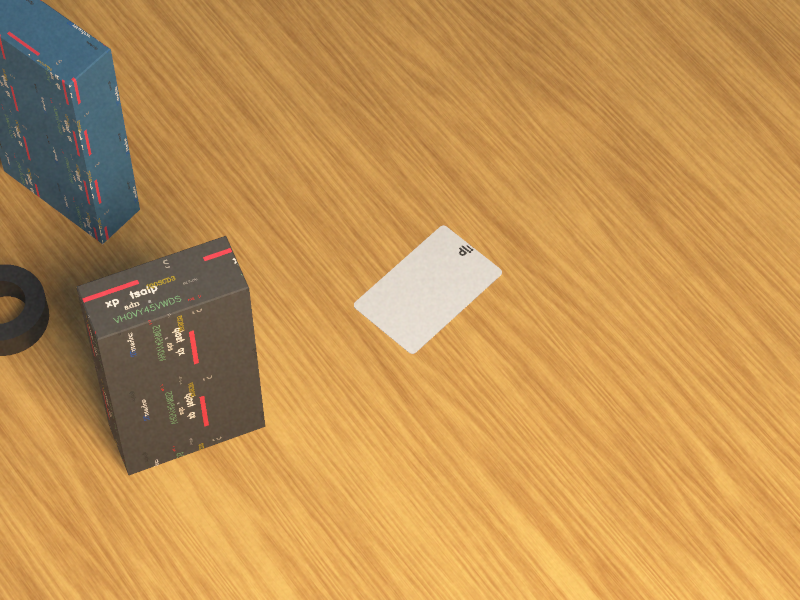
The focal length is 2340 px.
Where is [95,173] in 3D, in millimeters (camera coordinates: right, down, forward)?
(-191, -79, 1464)

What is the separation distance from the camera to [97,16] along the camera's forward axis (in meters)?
1.625

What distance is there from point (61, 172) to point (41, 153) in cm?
1.8

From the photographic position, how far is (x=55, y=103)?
55.59 inches

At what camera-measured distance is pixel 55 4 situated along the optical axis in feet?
5.351

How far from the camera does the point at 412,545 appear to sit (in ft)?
4.631

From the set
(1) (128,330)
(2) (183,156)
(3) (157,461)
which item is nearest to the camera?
(1) (128,330)

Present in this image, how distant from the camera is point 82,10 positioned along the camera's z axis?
1.628 meters

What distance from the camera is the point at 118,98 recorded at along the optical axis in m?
1.434

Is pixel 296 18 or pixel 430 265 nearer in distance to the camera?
pixel 430 265

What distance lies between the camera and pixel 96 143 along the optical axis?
144.3 cm

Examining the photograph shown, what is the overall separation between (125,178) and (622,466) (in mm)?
366

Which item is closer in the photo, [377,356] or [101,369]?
[101,369]

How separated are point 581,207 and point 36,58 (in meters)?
0.377

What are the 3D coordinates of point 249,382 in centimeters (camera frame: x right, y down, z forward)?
(-9.0, 4.9, 140.1)

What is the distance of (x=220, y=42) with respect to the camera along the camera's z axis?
1.613 metres

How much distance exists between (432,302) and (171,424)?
0.199m
